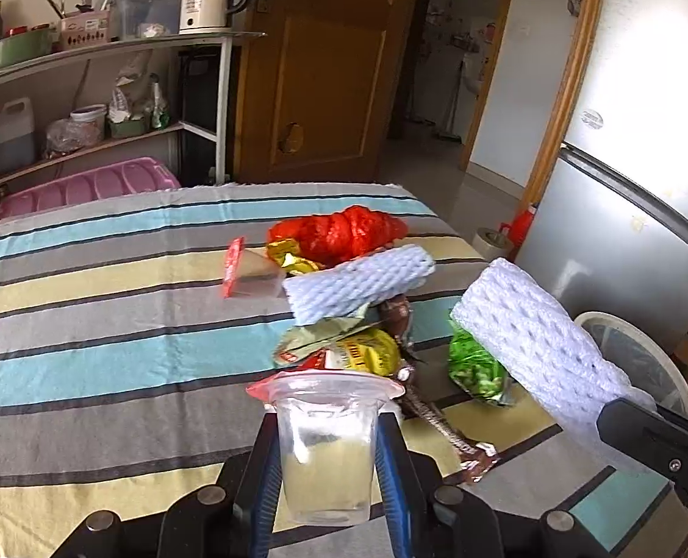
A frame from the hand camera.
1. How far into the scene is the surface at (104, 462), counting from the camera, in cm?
Approximately 15.3 centimeters.
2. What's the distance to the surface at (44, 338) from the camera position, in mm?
The depth is 210 millimeters.
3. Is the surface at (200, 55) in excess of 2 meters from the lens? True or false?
false
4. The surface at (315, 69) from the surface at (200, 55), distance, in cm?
43.0 centimeters or so.
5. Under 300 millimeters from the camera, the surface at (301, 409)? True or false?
true
